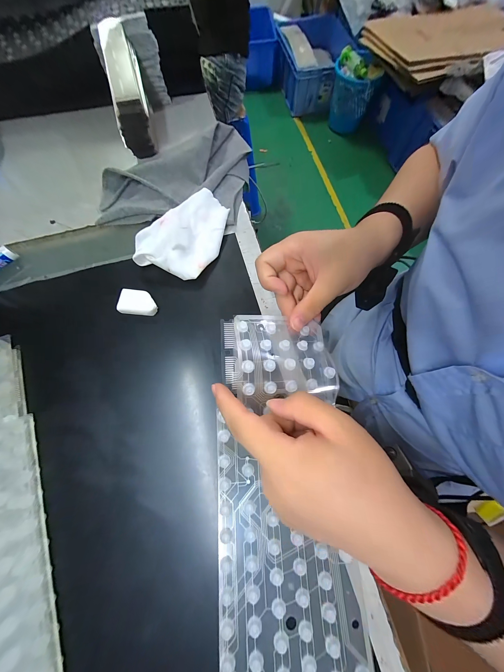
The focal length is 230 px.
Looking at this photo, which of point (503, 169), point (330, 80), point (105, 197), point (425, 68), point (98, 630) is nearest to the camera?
point (503, 169)

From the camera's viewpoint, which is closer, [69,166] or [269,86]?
[69,166]

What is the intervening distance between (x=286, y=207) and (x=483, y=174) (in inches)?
56.04

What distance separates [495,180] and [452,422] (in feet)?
0.71

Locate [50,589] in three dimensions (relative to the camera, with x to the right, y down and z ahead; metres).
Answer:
(-0.158, 0.199, 0.181)

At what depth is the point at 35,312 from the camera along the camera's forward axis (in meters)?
0.25

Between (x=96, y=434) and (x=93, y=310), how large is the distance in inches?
5.08

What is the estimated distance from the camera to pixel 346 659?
0.17 metres

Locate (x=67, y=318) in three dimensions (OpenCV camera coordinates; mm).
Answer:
(-200, -19, 248)

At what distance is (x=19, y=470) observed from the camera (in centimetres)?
20.1

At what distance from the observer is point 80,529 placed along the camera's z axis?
7.74 inches

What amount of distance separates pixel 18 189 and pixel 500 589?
62.6 cm

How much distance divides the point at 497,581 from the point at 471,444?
0.11 m

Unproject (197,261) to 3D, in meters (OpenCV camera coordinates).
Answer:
(-0.061, -0.084, 0.257)

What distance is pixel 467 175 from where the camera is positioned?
0.624 ft

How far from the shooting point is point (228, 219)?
0.28 meters

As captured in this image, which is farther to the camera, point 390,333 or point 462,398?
point 390,333

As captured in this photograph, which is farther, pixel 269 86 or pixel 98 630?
pixel 269 86

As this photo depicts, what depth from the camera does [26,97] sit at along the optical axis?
33.3 cm

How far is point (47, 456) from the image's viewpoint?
213 mm

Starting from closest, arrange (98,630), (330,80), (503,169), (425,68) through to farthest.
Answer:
(503,169), (98,630), (425,68), (330,80)

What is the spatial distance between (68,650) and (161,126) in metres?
0.57

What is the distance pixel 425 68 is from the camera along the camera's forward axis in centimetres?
111.3
